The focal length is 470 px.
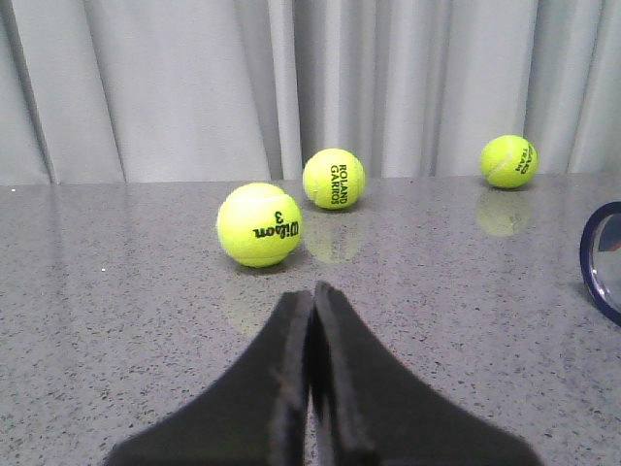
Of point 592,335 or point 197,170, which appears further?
point 197,170

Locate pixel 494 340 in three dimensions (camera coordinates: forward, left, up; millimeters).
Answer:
(292, -112, -79)

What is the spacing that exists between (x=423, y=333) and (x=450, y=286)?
7.0cm

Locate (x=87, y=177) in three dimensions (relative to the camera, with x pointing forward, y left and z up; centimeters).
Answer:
(65.1, 30.4, 4.7)

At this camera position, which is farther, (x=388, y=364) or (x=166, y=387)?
(x=166, y=387)

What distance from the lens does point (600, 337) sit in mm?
294

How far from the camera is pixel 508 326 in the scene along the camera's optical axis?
307 mm

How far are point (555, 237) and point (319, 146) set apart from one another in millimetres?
335

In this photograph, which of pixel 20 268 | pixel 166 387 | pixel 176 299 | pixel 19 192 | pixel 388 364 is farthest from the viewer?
pixel 19 192

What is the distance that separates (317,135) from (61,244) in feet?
1.17

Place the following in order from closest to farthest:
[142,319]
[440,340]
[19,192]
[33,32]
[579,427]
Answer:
[579,427] → [440,340] → [142,319] → [33,32] → [19,192]

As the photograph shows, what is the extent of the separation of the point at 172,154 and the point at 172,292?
1.105 ft

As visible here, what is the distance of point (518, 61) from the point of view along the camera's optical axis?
63.0 centimetres

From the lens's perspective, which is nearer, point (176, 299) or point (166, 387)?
point (166, 387)

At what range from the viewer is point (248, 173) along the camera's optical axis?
26.14 inches

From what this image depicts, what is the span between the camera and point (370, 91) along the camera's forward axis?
2.153 feet

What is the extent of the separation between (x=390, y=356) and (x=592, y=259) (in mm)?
309

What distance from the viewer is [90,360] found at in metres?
0.28

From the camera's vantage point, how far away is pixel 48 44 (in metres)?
0.58

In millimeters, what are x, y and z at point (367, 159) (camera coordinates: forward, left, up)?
(688, -81, 75)

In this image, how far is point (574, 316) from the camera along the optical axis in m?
0.32

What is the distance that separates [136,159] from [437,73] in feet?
1.41

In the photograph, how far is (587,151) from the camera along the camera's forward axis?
67.7 cm
